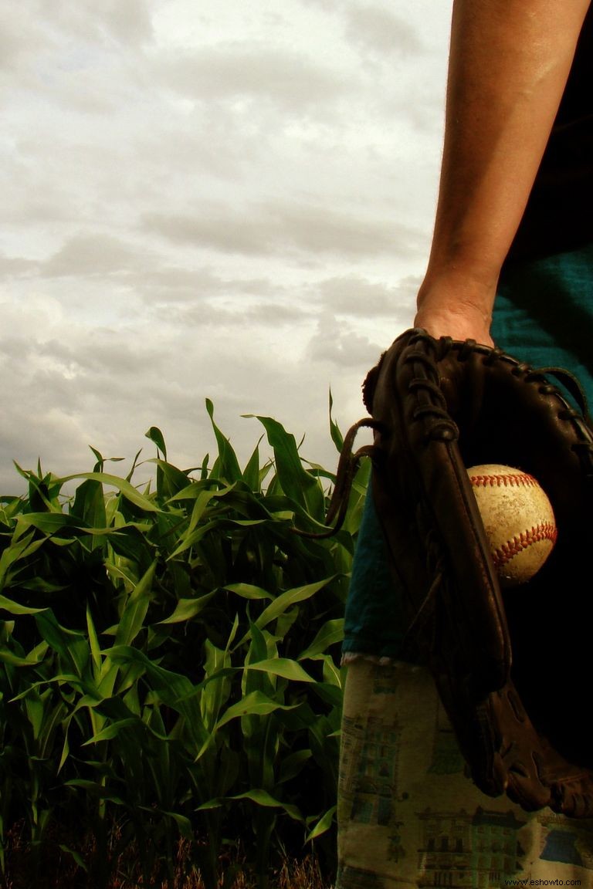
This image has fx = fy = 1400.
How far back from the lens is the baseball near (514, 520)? 84.5 cm
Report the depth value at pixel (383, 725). 95.8 cm
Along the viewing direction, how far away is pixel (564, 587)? 91.3 cm
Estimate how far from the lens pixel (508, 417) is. 89.3 cm
